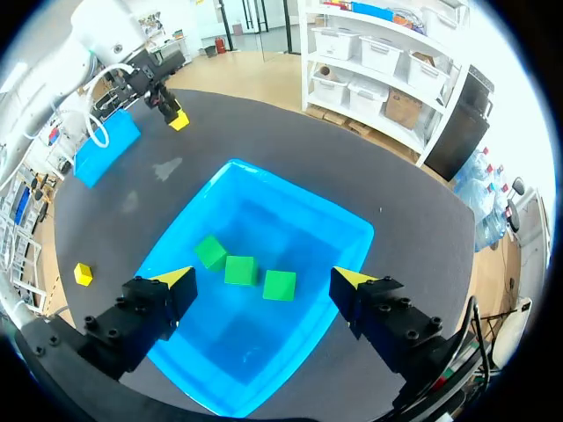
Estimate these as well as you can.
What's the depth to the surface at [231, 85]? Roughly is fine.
about 191 centimetres

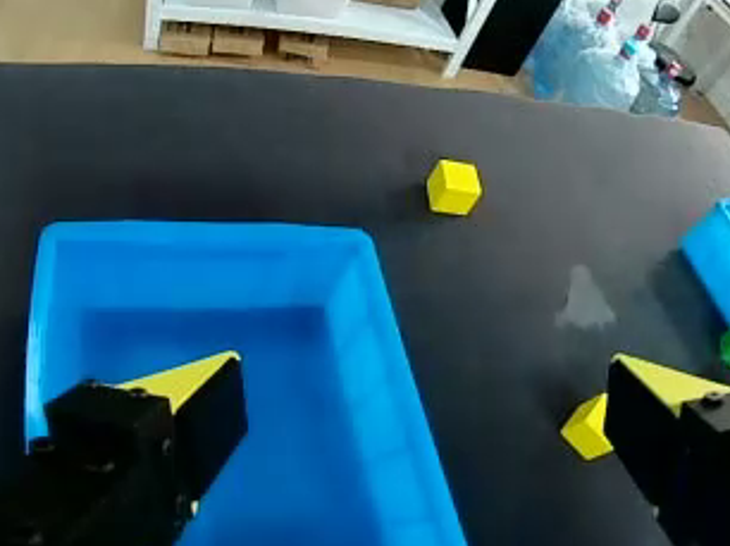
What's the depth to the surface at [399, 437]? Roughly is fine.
about 23 centimetres

